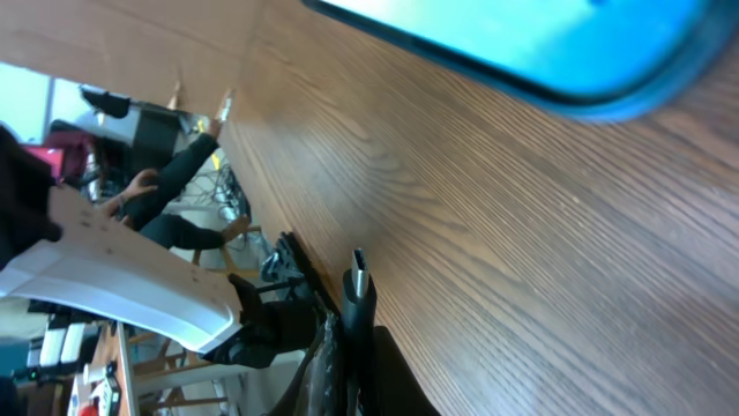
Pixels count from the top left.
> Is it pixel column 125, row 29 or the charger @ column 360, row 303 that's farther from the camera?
pixel column 125, row 29
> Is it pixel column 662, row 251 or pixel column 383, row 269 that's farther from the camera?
pixel column 383, row 269
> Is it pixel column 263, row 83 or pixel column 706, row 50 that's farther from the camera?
pixel column 263, row 83
